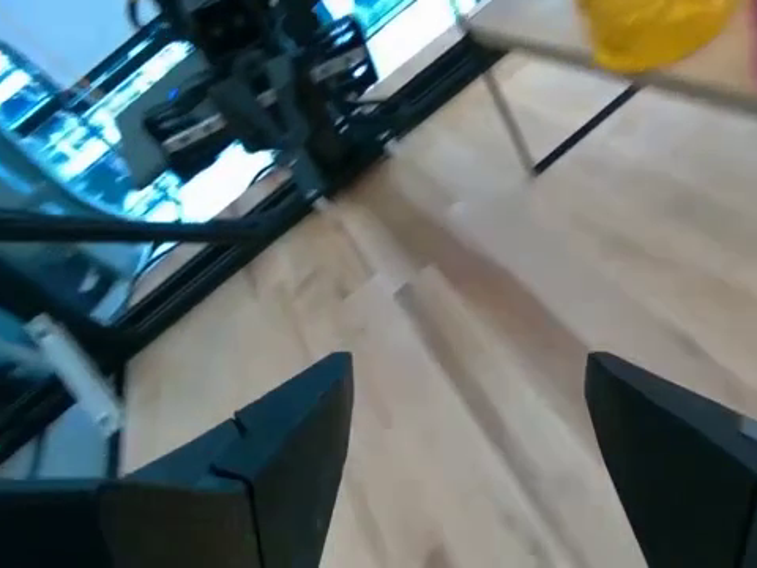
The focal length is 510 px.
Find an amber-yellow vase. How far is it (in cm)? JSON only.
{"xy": [647, 32], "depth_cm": 22.2}
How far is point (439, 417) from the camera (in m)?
0.350
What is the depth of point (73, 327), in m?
0.579
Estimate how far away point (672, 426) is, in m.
0.075
